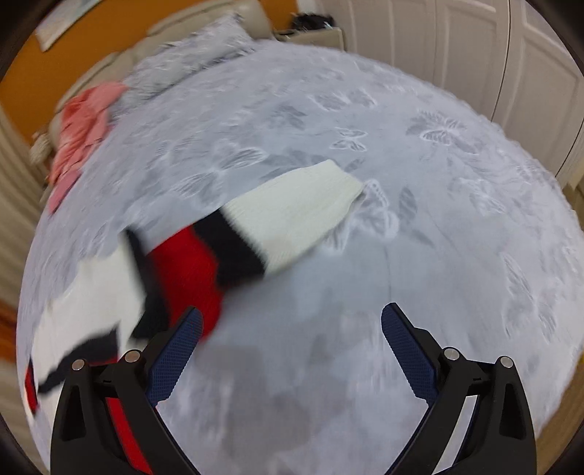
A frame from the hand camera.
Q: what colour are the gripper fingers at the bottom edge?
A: black
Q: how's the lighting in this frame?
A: Sunlight comes in from one side, leaving bright dappled patches and softer shadow elsewhere.
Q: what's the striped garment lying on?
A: a bed with a patterned cover
Q: Looking at this photo, what's the depth of pixel (254, 204) (mm)?
A: 304
